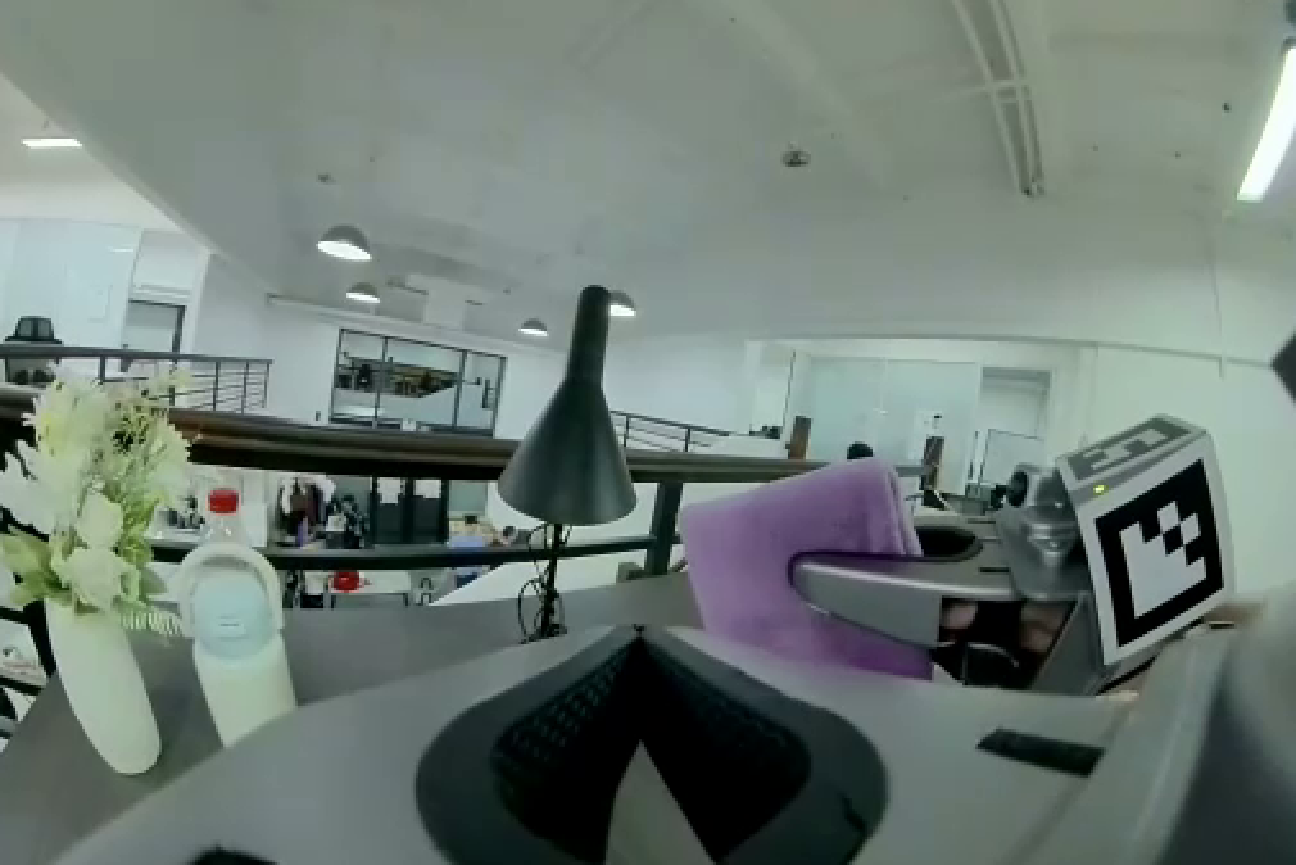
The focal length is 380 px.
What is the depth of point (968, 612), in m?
0.125
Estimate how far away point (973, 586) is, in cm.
12.4
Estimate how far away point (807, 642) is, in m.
0.192
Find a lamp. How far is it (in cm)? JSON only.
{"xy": [573, 445], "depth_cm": 37.9}
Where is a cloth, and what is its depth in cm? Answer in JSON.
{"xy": [755, 540], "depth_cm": 20.5}
